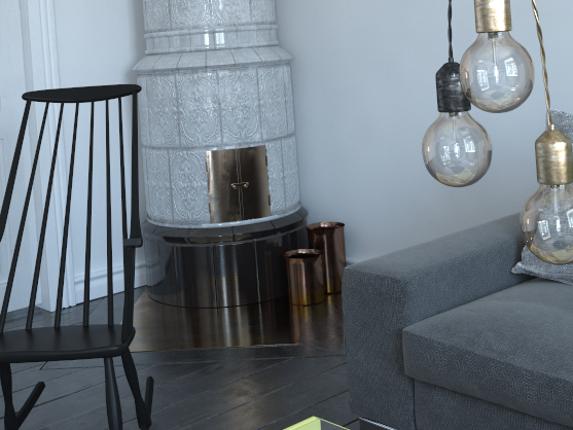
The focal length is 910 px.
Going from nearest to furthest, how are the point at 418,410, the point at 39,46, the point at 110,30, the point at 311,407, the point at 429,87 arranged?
the point at 418,410 < the point at 311,407 < the point at 429,87 < the point at 39,46 < the point at 110,30

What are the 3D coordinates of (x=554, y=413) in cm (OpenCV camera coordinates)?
(58, 42, 207)

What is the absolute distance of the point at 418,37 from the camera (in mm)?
3633

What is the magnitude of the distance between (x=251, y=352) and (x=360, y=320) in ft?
3.15

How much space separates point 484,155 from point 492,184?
2624 mm

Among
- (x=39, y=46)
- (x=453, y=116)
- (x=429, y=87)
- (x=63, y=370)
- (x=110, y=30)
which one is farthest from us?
(x=110, y=30)

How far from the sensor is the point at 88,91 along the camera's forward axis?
9.56ft

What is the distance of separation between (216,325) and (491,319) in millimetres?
1616

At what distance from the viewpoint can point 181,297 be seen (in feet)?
13.1

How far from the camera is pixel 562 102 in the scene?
10.6 ft

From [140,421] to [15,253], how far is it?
60cm

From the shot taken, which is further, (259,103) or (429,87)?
(259,103)

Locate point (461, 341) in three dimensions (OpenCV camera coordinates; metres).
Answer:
(0.42, 0.29, 2.27)

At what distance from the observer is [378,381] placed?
2500mm

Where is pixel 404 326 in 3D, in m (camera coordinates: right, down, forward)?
(0.30, 0.28, 2.40)

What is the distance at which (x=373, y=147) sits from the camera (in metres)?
3.93

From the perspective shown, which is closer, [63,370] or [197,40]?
[63,370]

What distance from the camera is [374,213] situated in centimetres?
400

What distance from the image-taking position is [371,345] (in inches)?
98.1

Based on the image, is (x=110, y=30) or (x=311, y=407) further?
(x=110, y=30)

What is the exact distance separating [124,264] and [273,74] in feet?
4.94

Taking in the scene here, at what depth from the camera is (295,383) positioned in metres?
3.08

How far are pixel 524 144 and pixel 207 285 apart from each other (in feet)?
4.76
